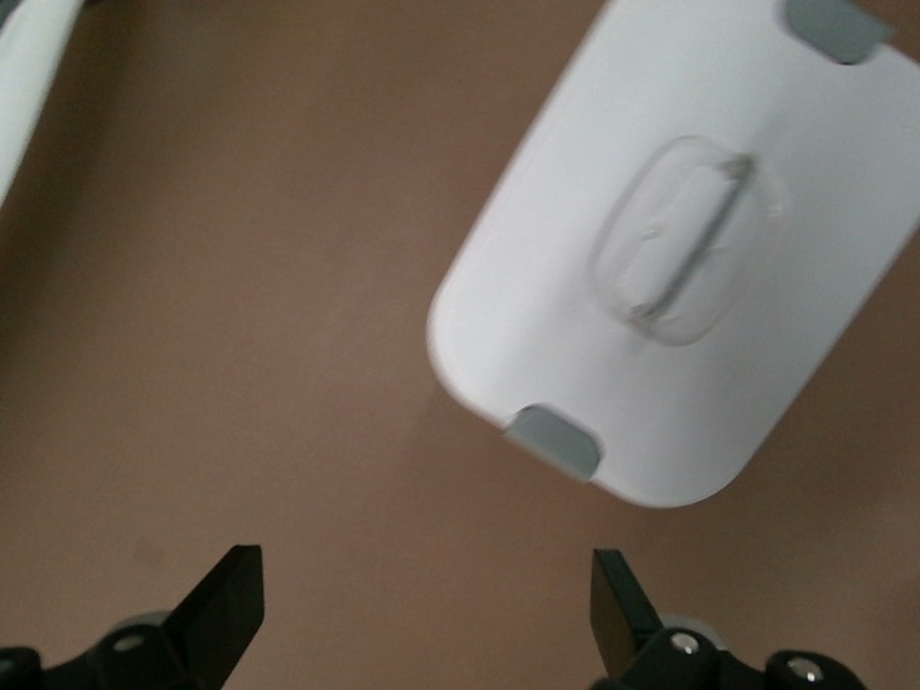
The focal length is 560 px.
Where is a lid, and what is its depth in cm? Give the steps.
Position in the image: (746, 345)
Edge pixels: (531, 128), (849, 324)
Size in pixels = √((849 - 531)² + (324 - 128)²) = 374 px
Actual size ≈ 24.2 cm
Distance from the camera = focal length × actual size / size in pixels = 560 × 24.2 / 374 = 36.2 cm
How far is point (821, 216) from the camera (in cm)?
35.0
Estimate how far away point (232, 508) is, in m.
0.550
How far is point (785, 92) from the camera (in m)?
0.333
